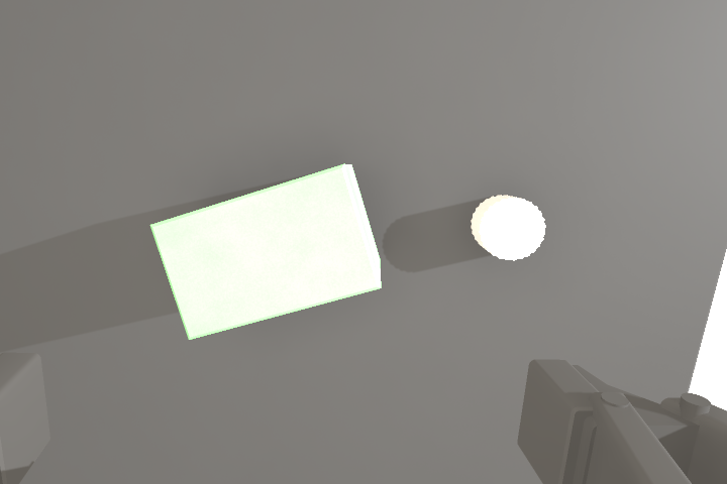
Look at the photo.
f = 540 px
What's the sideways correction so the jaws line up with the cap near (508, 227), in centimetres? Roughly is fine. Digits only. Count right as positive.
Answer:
+10
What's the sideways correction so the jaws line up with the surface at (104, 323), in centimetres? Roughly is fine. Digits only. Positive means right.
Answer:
-10
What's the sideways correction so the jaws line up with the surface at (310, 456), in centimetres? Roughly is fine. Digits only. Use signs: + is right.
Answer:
+1
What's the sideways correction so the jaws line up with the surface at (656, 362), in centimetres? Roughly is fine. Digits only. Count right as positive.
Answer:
+18
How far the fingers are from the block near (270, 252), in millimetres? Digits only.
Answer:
99
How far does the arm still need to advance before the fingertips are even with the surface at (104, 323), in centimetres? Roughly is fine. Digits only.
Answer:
17
